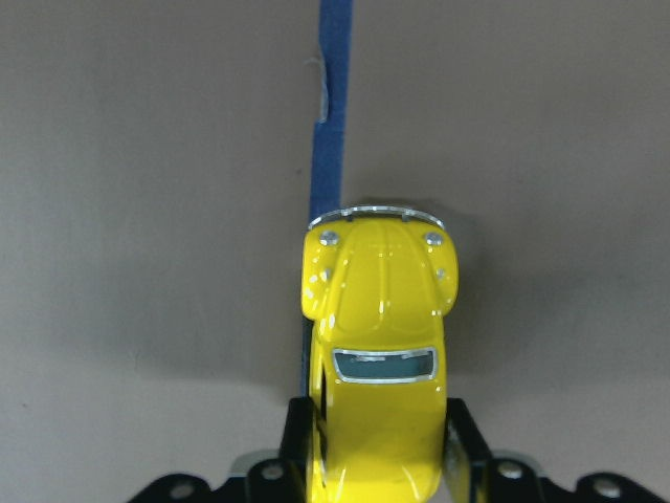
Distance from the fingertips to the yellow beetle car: 4.0 cm.
